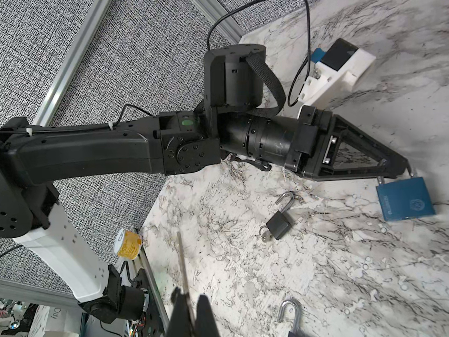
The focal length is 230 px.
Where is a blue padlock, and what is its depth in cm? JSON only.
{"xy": [405, 199], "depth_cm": 22.1}
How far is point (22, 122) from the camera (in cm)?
29.1
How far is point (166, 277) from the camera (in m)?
0.52
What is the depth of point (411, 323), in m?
0.20
